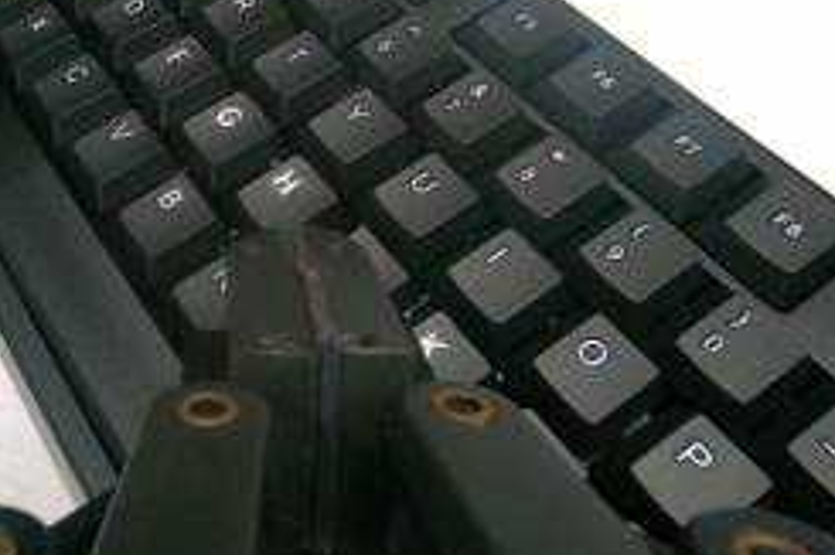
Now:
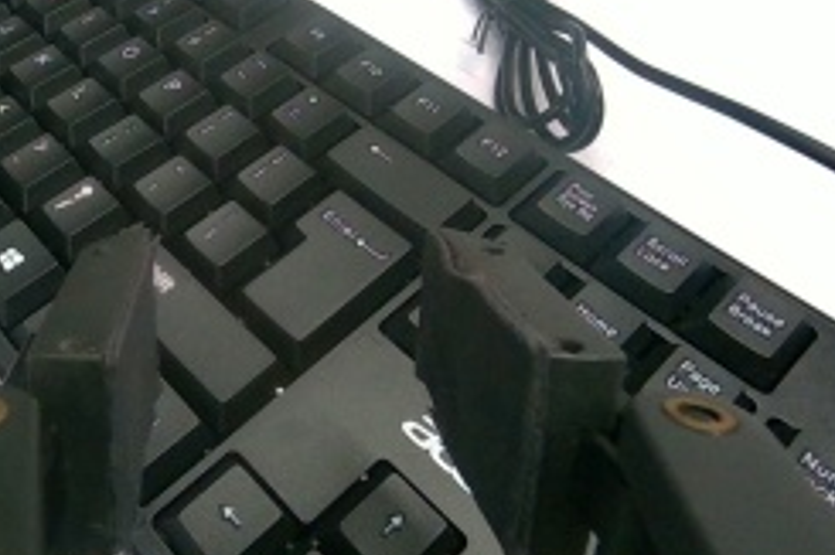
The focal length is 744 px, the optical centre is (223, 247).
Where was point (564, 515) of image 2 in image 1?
on the gripper
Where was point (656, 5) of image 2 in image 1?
out of view
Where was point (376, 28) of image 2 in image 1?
out of view
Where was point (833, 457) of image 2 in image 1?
out of view
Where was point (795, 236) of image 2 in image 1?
out of view
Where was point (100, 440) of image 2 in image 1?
on the gripper
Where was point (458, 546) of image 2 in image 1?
out of view
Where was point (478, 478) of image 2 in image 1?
on the gripper
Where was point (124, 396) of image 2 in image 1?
on the gripper
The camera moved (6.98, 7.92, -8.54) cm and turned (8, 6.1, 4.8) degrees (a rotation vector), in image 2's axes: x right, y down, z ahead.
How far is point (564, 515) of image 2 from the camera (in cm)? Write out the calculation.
Same point in image 1: it moves with the camera, so can't triangulate
Depth ≈ 7.5 cm
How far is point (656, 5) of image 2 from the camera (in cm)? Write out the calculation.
Same point in image 1: out of view, so can't triangulate
Depth ≈ 23.7 cm
